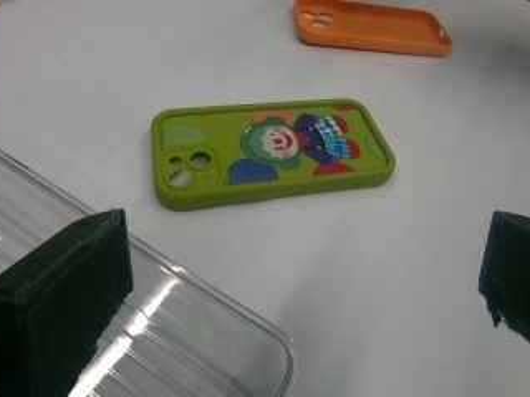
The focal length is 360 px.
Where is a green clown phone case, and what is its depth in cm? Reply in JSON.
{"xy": [242, 153], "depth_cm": 22.1}
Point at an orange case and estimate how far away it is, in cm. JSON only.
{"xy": [338, 23], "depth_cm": 35.8}
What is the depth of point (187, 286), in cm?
17.6
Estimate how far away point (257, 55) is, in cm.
31.2
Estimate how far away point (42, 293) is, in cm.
5.6
